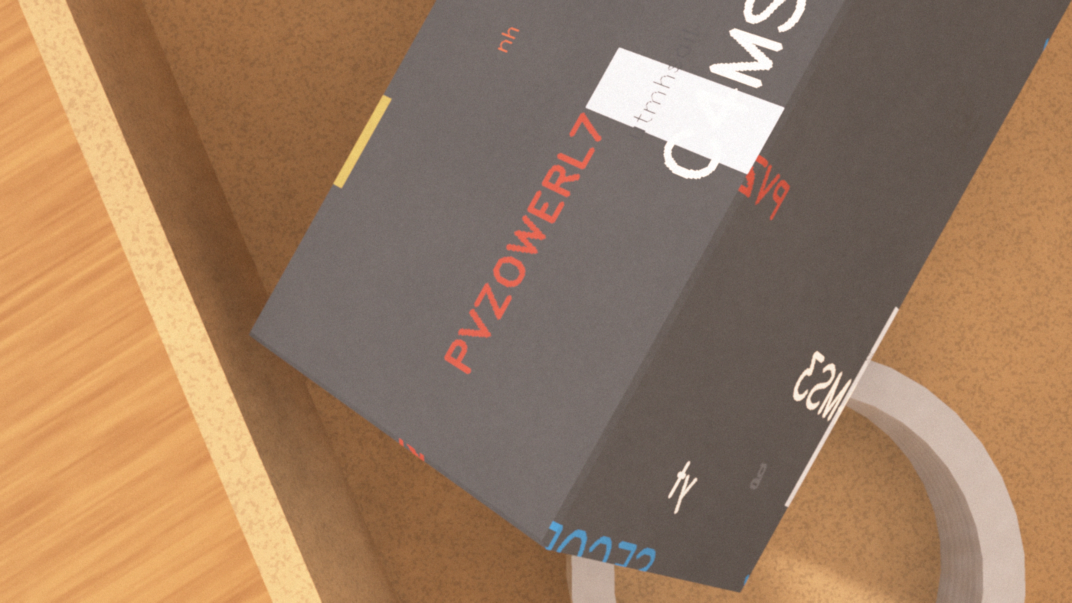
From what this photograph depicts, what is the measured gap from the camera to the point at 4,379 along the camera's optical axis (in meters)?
0.267

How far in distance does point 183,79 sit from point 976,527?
0.650 feet

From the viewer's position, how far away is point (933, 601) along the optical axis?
26.6 centimetres

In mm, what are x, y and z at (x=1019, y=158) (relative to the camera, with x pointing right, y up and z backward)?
(111, 33, -272)

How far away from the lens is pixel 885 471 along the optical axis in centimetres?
26.7

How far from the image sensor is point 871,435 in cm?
26.8

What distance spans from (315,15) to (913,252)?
14.4 centimetres

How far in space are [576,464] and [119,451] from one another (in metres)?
0.147

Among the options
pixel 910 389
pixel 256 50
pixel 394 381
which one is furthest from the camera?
pixel 256 50

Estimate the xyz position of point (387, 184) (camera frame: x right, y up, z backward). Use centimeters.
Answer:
(-2.4, 1.9, -19.2)

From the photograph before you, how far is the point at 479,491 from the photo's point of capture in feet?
0.545

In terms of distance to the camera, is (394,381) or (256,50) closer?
(394,381)

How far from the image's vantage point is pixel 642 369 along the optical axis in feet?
0.522

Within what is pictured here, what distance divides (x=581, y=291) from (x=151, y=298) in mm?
75

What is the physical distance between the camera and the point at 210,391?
0.194 meters

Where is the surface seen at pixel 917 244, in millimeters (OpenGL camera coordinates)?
(69, 10, -213)

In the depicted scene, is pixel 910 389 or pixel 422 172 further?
pixel 910 389

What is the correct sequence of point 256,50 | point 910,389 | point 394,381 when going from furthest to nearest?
point 256,50 → point 910,389 → point 394,381

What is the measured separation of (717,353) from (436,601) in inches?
4.68

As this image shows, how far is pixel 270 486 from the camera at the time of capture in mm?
193

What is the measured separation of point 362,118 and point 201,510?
0.315ft

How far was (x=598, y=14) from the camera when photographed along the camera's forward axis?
0.180m

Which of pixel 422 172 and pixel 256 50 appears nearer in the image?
pixel 422 172
